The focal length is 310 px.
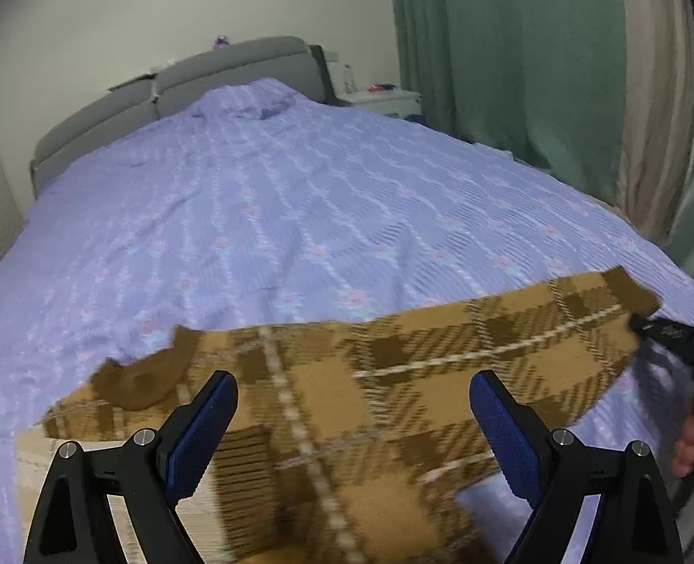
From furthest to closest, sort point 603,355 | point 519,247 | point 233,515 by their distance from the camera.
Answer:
point 519,247 → point 603,355 → point 233,515

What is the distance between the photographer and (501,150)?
1288 mm

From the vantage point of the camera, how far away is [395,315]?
24.6 cm

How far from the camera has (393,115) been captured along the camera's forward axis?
1757 millimetres

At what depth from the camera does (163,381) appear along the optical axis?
224 mm

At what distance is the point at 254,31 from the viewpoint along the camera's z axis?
4.407 ft

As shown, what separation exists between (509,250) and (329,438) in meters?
0.260

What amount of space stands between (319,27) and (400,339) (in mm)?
2035

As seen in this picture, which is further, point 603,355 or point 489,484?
point 603,355

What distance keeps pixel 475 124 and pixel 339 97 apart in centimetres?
85.4

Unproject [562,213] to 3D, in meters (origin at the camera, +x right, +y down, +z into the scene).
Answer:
(0.299, -0.098, 0.353)

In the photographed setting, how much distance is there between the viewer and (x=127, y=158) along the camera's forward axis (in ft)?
2.958

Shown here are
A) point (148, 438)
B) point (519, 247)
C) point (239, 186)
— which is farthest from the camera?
point (239, 186)

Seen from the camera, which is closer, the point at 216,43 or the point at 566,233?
the point at 566,233

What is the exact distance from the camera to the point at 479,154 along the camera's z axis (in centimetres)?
52.7

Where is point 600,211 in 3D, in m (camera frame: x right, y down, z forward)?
(0.388, -0.112, 0.354)

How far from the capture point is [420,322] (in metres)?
0.239

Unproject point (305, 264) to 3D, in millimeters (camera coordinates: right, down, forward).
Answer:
(-42, -18, 317)

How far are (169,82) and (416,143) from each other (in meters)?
1.463

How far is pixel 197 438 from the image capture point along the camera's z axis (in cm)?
7.4

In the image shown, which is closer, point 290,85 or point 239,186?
point 239,186

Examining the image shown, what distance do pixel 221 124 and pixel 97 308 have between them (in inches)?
34.15

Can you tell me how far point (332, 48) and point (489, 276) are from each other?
196.9cm
